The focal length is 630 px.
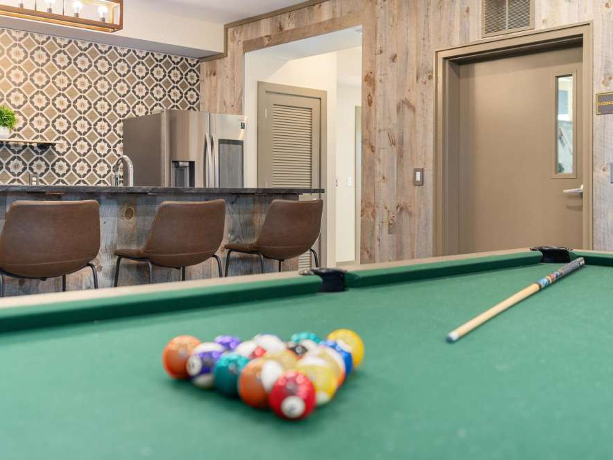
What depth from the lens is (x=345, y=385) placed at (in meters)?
0.86

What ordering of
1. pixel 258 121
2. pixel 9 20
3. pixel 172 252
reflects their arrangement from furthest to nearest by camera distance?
pixel 258 121 > pixel 9 20 > pixel 172 252

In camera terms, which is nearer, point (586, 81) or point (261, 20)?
point (586, 81)

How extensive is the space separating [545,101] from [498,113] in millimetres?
357

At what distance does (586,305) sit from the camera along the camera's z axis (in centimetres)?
148

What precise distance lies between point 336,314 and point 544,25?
3254mm

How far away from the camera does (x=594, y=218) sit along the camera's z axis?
365cm

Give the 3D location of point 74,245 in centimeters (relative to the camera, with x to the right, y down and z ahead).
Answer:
(-112, 7, 306)

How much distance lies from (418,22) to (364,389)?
418 centimetres

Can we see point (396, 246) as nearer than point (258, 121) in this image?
Yes

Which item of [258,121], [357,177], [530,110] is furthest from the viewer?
[357,177]

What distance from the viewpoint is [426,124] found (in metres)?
4.54

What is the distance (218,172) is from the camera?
5.82 m

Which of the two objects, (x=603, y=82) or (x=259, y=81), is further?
(x=259, y=81)

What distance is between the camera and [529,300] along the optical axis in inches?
61.3

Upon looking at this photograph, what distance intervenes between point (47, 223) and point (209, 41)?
385 centimetres

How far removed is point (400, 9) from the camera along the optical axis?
185 inches

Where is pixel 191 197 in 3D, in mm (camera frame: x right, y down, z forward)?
(-719, -202, 3933)

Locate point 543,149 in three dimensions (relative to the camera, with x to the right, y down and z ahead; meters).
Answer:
(1.56, -0.53, 4.08)

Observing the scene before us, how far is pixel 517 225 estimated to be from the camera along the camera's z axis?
4.25 meters

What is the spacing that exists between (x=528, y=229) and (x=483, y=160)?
608mm

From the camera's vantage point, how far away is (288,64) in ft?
21.3

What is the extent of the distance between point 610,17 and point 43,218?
326cm
